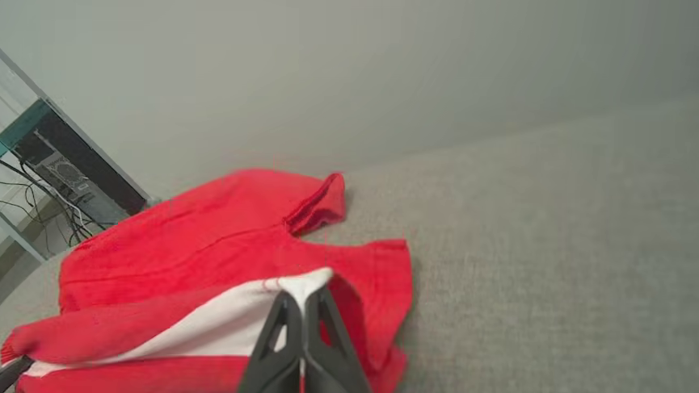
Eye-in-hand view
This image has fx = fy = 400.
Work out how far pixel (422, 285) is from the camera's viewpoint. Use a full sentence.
The distance between the lens and pixel (422, 285) is 17.0 centimetres.
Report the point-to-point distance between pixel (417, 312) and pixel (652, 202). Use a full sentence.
In the real scene, pixel (417, 312) and pixel (652, 202) are separated by 9.5 centimetres, point to point.
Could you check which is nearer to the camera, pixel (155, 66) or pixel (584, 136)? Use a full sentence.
Between pixel (155, 66) and pixel (584, 136), the lens is nearest to pixel (584, 136).
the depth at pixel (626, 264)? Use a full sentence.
From the look of it, pixel (626, 264) is 14.3 centimetres from the camera.
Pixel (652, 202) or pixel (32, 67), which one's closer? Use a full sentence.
In this photo, of pixel (32, 67) and pixel (652, 202), the one closer to the camera is pixel (652, 202).
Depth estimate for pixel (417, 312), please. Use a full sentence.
The distance from the camera to pixel (417, 312) comes out to 15.9 centimetres.
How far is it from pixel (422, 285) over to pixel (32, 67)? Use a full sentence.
The real-world distance between pixel (422, 285) and pixel (32, 67) is approximately 78.0 centimetres.
